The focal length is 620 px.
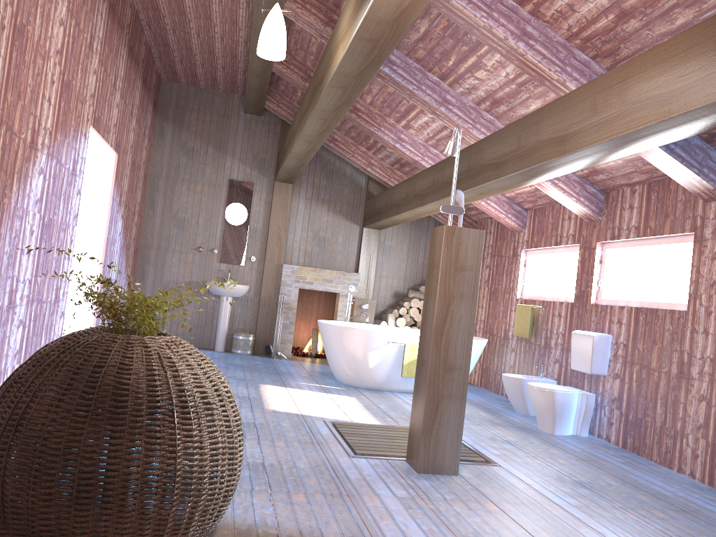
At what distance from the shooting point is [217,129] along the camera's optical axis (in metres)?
8.77

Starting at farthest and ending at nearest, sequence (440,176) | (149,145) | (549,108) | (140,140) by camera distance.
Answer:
(149,145) > (140,140) > (440,176) > (549,108)

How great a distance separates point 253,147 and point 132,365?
706 cm

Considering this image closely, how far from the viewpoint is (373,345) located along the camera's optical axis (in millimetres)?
6440

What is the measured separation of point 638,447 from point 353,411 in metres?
2.30

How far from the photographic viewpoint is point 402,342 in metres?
6.44

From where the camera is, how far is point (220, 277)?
28.7 ft

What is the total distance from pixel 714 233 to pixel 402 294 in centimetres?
531

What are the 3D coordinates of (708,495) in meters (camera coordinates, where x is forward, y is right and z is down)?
(3.92, 2.22, 1.43)

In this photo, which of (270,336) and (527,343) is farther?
(270,336)

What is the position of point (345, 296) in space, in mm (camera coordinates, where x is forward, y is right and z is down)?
(8919, -176, 397)

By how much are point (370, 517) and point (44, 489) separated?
1444mm

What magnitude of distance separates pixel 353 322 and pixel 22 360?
4.02 m

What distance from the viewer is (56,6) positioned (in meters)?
3.95

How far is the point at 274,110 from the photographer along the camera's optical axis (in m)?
8.35

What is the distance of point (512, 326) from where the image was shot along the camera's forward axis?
7310 mm

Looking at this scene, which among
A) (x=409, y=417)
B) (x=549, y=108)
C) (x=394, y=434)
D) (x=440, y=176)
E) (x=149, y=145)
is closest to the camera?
(x=549, y=108)

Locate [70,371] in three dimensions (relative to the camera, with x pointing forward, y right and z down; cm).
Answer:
(211, -98, 35)

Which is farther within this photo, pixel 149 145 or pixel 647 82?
pixel 149 145

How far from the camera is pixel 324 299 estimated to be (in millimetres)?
10253

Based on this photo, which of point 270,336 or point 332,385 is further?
point 270,336

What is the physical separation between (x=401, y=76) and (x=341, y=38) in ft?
5.12

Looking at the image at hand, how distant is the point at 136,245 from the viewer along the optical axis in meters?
8.26
